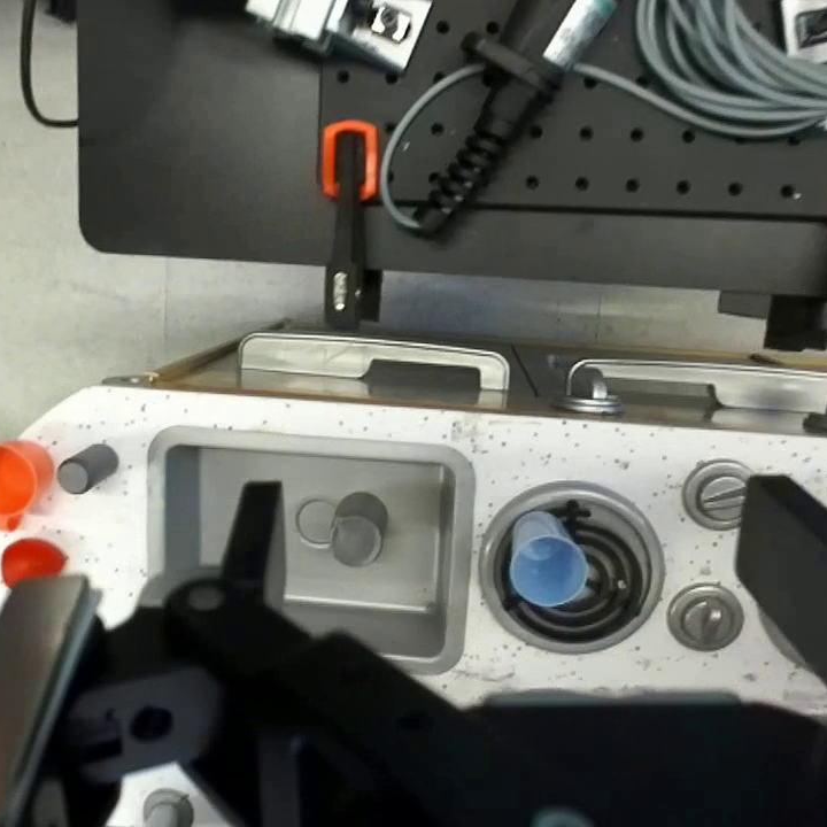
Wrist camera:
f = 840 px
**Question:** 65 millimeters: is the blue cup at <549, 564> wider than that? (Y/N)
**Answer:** N

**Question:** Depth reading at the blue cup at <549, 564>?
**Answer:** about 562 millimeters

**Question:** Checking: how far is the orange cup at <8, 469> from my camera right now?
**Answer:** about 624 millimeters

